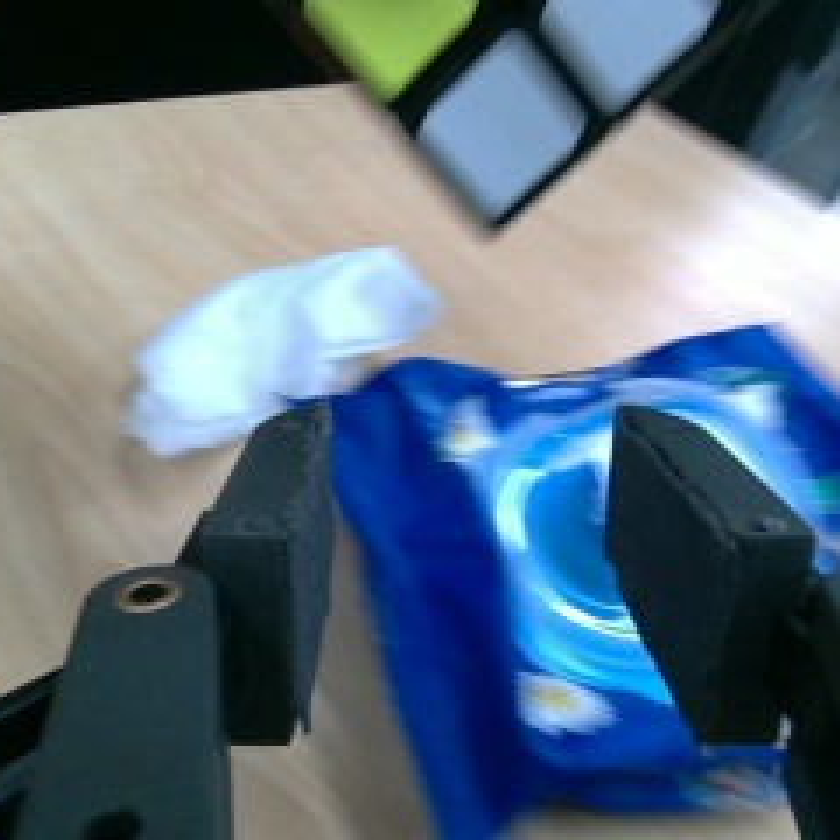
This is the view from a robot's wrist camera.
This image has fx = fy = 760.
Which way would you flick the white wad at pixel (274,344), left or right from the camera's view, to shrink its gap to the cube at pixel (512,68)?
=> right
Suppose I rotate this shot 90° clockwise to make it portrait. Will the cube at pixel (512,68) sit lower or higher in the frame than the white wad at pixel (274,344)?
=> lower
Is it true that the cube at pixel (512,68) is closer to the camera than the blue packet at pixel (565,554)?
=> yes
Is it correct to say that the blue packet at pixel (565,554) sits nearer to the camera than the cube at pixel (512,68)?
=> no
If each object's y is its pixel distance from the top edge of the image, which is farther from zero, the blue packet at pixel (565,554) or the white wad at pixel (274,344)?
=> the blue packet
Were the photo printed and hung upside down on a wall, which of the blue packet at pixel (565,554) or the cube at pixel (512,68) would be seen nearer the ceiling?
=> the blue packet
